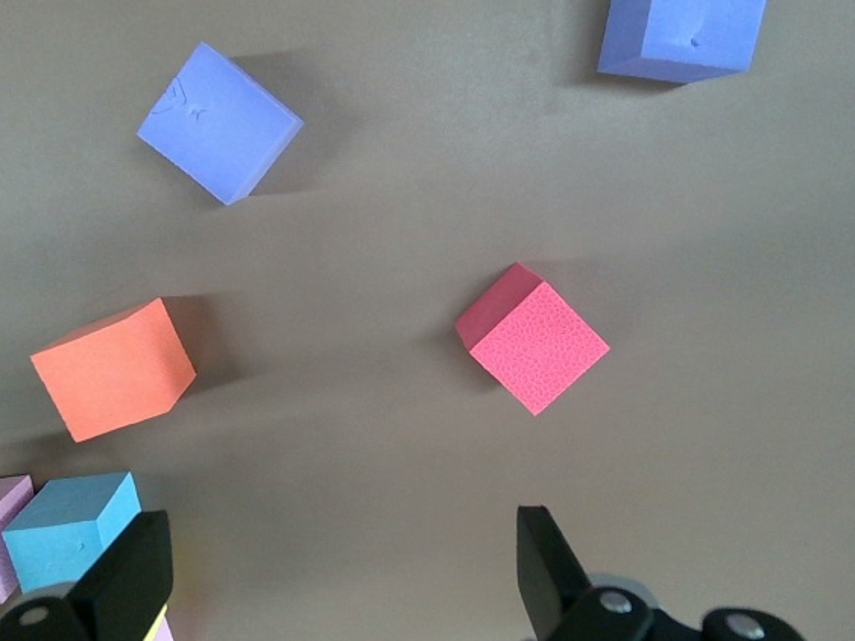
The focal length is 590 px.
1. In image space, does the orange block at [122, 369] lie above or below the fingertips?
above
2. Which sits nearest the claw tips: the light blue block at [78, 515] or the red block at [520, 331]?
the red block
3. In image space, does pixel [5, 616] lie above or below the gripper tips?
below
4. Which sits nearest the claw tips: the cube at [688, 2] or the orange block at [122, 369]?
the orange block
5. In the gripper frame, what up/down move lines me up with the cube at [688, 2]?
up by 19.8 cm
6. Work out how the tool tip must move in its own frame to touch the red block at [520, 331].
right by 9.2 cm, then up by 2.3 cm, then forward by 18.1 cm
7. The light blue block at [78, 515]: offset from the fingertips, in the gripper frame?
left by 18.4 cm, then down by 10.0 cm, then forward by 20.4 cm
